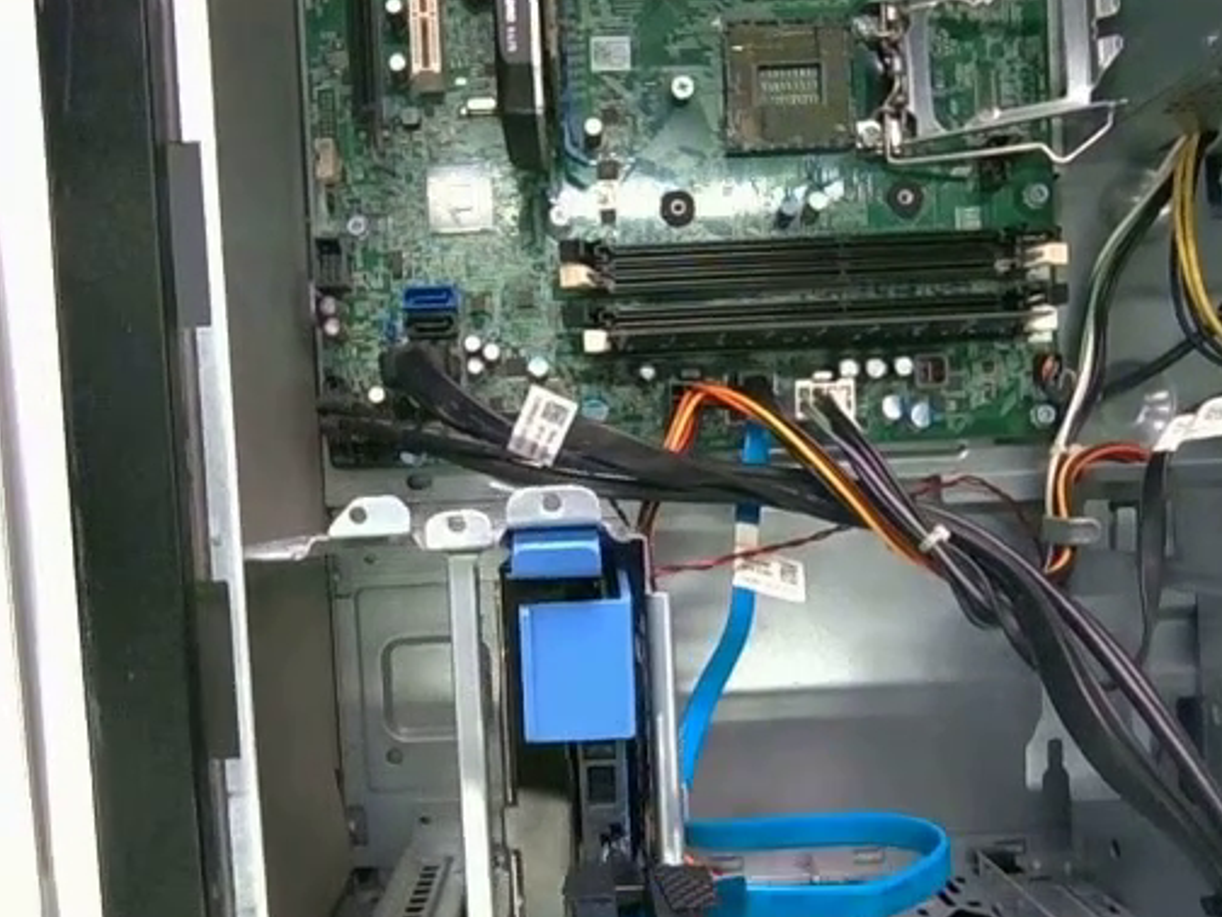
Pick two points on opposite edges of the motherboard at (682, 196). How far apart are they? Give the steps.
Actual span ≈ 24.5 cm
Opposite edges: (313, 196), (1053, 196)
Apparent span = 1053 − 313 = 740 px
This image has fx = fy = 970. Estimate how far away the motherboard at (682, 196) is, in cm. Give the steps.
Depth = focal length × actual span ÷ apparent span = 970 × 24.5 ÷ 740 = 32.1 cm
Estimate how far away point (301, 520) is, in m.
0.292
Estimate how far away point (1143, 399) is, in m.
0.330
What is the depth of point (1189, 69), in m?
0.260
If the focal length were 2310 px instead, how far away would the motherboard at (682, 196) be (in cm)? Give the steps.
Depth = focal length × actual span ÷ apparent span = 2310 × 24.5 ÷ 740 = 76.5 cm
